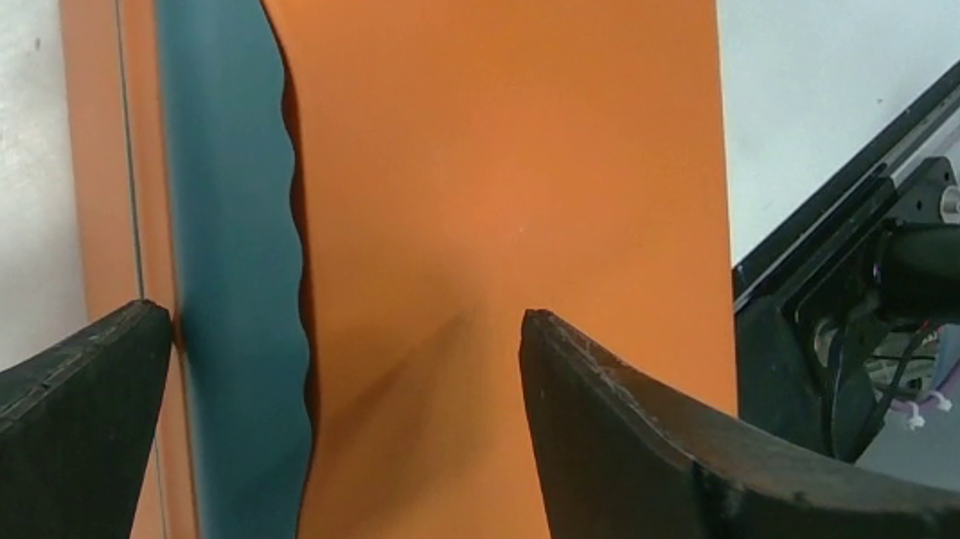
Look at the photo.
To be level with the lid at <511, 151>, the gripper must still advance 0.042 m.
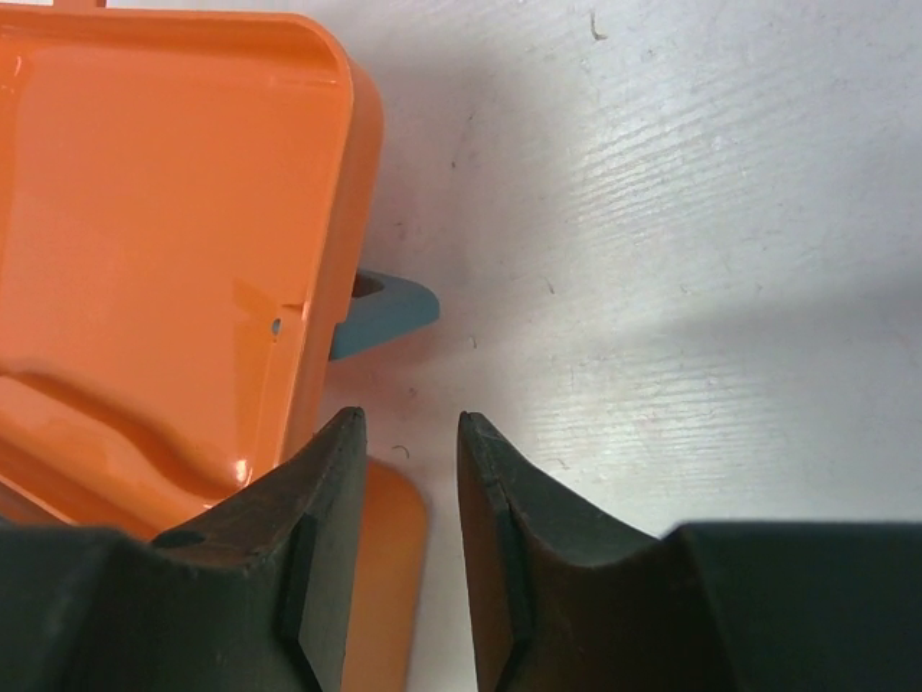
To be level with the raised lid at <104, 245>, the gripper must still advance 0.087 m.
